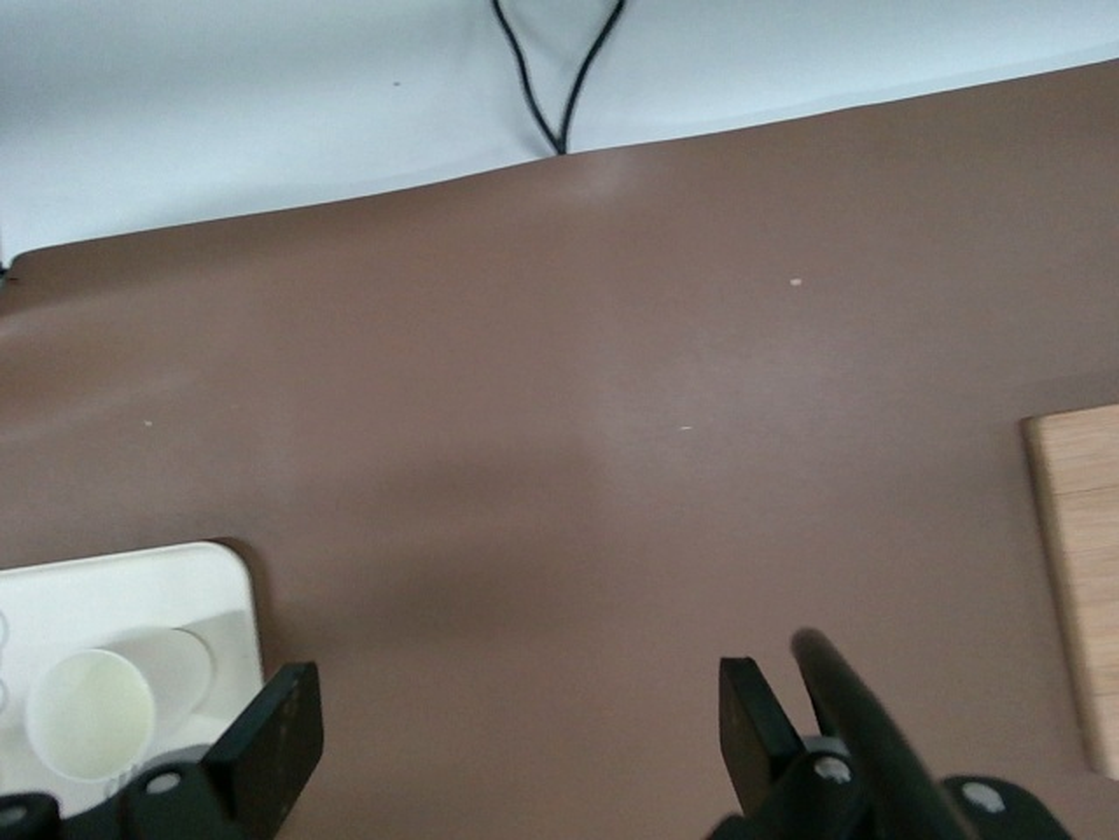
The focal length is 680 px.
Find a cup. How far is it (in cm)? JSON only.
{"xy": [102, 704], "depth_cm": 39.4}
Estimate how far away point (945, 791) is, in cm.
9.1
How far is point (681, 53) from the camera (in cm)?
48.1
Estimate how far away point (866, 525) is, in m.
0.46
